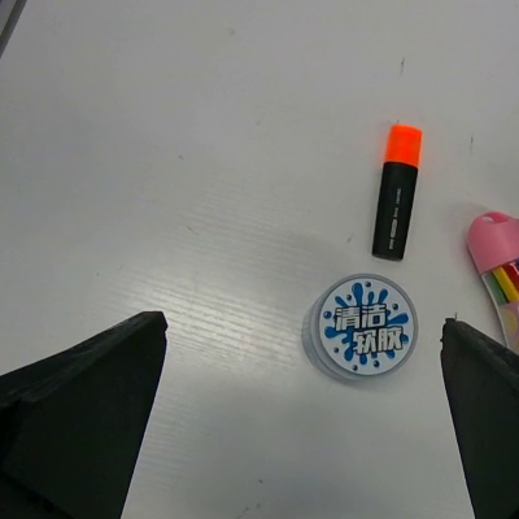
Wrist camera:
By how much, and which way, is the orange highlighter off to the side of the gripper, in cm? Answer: right by 6.4
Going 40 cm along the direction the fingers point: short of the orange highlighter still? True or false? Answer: False.
